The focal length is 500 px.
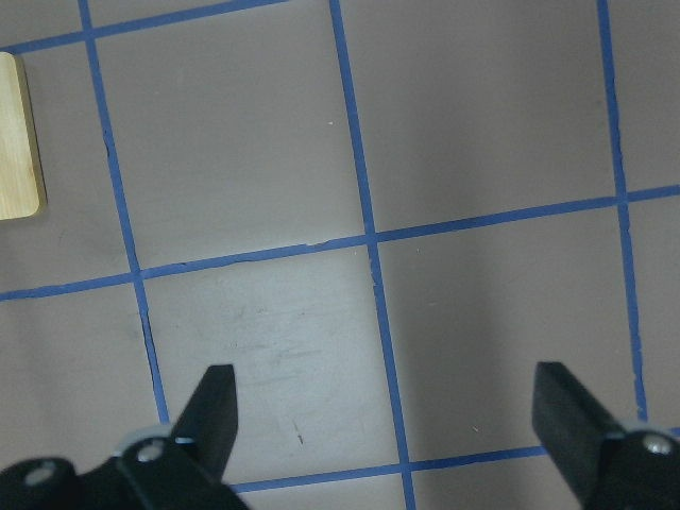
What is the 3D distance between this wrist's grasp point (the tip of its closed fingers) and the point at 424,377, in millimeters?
356

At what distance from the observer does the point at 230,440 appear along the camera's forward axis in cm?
13.7

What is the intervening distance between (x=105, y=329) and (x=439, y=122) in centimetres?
39.3

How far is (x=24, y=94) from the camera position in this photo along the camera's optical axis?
48.2cm

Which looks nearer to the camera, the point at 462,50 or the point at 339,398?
the point at 462,50

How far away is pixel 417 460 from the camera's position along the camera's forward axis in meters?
0.509

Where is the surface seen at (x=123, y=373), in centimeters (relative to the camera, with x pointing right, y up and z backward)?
(-23.2, -12.5, -51.3)

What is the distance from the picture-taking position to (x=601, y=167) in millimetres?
468

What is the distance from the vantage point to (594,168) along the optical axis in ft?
1.536

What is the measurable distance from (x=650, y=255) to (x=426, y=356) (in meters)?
0.235

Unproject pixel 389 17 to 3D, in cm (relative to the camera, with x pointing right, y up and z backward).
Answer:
(3.8, 21.9, -46.2)

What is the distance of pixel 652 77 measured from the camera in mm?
457

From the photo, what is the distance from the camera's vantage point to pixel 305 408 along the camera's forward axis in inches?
20.01

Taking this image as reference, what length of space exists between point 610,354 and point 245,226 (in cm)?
37.9

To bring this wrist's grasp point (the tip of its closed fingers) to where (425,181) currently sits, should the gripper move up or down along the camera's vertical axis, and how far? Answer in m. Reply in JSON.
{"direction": "up", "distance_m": 0.108}

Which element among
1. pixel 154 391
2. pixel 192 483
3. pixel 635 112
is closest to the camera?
pixel 192 483

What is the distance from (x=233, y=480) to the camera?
1.709 ft

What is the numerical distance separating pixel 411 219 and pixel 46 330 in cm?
39.1

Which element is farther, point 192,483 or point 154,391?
point 154,391

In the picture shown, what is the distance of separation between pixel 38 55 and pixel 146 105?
0.380ft

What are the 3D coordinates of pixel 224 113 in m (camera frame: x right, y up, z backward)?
(-0.119, 0.135, -0.479)

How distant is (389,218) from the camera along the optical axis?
1.584 feet

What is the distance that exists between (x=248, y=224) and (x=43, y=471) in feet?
1.331

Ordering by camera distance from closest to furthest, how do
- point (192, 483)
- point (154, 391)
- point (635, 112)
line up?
point (192, 483) → point (635, 112) → point (154, 391)

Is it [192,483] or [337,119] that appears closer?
[192,483]

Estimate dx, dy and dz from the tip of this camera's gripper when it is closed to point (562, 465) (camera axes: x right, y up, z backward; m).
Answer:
(0.042, -0.015, 0.034)

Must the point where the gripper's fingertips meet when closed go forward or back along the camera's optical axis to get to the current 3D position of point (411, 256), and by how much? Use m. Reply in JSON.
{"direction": "forward", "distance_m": 0.327}
